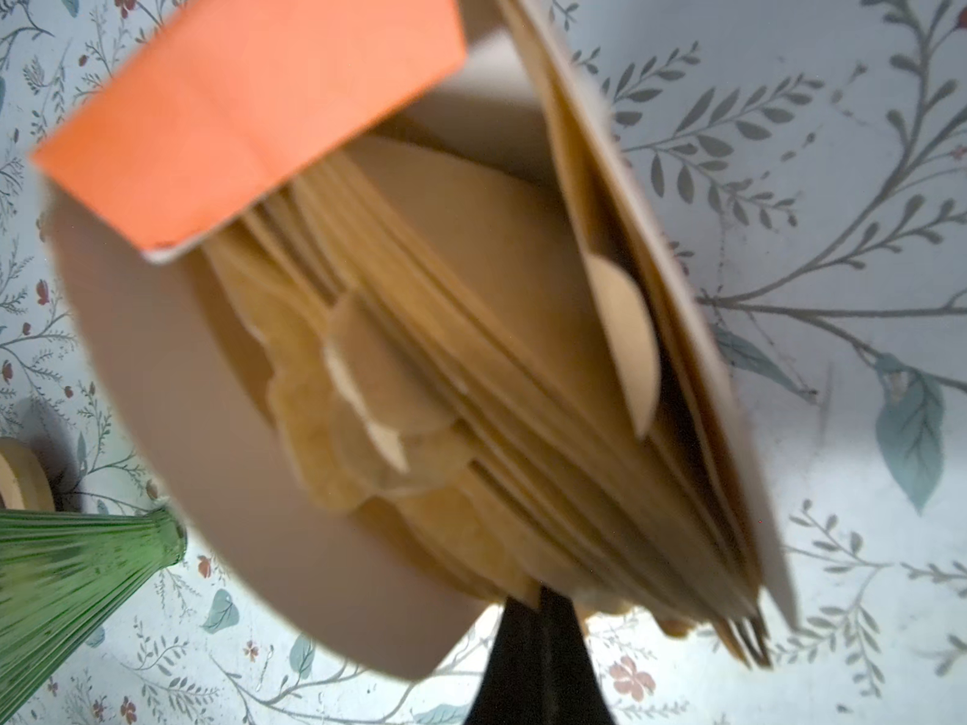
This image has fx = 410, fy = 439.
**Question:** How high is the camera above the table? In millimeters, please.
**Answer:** approx. 139 millimetres

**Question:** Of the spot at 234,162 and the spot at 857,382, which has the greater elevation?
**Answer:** the spot at 234,162

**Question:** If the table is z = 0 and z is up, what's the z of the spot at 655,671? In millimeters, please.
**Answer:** approx. 0 millimetres

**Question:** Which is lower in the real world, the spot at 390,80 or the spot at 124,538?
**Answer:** the spot at 124,538

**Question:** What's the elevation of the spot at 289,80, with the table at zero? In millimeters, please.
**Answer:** approx. 104 millimetres

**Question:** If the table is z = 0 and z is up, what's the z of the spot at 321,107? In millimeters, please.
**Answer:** approx. 102 millimetres

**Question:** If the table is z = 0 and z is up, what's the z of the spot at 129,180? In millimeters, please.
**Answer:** approx. 108 millimetres

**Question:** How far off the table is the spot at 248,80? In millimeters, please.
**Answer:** approx. 106 millimetres

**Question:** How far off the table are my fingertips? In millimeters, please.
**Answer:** approx. 54 millimetres

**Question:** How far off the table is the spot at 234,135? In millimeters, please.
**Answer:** approx. 105 millimetres

